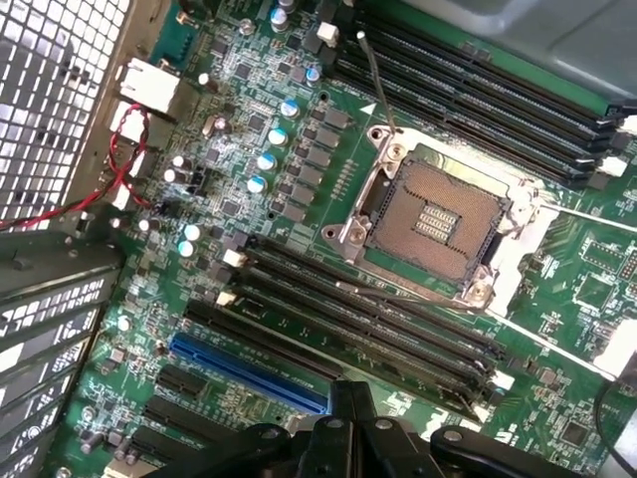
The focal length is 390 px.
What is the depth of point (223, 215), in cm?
20.9
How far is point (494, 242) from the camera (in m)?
0.204
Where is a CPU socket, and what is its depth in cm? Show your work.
Pixel: (433, 213)
Endpoints: (364, 184), (523, 257)
Size in pixels = sqrt((523 - 364)^2 + (257 - 184)^2) = 175 px
Physical size: about 8.7 cm
Depth = focal length * physical size / size in pixels = 390 * 8.7 / 175 = 19.4 cm
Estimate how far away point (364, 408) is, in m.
0.124
